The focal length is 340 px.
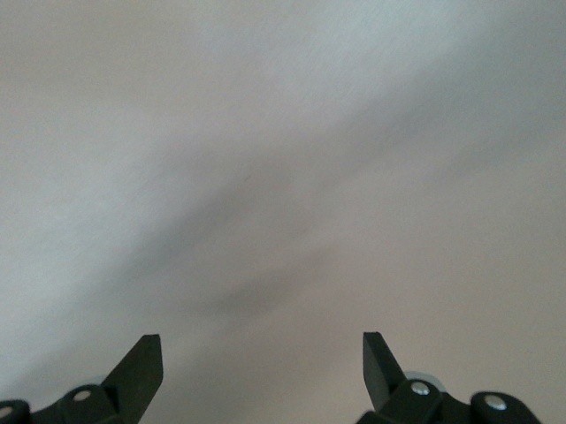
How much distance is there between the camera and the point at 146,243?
30.2 centimetres

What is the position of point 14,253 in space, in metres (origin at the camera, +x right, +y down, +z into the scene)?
(-0.240, 0.036, 0.301)

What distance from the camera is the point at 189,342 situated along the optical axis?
0.334 meters

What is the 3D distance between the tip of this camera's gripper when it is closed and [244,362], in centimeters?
20.3

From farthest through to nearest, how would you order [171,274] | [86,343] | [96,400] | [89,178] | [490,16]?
[86,343] > [171,274] > [89,178] > [490,16] > [96,400]

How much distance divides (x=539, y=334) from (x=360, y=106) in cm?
28.9

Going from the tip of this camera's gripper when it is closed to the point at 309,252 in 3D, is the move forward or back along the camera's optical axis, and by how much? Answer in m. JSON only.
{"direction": "forward", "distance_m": 0.143}

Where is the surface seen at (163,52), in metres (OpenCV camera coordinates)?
(-0.092, -0.121, 0.255)

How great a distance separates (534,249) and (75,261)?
0.415 meters

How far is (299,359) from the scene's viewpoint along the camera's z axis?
342mm

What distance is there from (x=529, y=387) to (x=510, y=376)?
2.6 centimetres

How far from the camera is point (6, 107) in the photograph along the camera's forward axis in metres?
0.264

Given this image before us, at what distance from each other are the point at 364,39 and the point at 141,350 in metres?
0.248

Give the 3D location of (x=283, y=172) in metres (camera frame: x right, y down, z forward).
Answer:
(-0.002, -0.034, 0.285)

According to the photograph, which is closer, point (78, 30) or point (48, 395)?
point (78, 30)

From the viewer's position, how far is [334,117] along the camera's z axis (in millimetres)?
271

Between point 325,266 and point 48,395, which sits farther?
point 48,395

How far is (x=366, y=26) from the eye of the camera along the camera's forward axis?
250 millimetres

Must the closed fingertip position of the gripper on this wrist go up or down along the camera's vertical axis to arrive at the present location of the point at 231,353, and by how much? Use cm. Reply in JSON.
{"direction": "down", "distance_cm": 8.0}

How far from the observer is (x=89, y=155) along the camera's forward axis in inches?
10.94

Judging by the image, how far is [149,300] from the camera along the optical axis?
1.047 feet

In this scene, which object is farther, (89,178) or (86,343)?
(86,343)

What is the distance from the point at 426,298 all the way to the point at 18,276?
37.8 centimetres

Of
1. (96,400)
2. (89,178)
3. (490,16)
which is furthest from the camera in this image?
(89,178)

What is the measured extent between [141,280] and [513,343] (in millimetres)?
367

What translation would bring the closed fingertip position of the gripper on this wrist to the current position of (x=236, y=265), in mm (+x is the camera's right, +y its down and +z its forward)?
(-33, -13, 146)

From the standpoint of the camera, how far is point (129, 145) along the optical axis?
0.276m
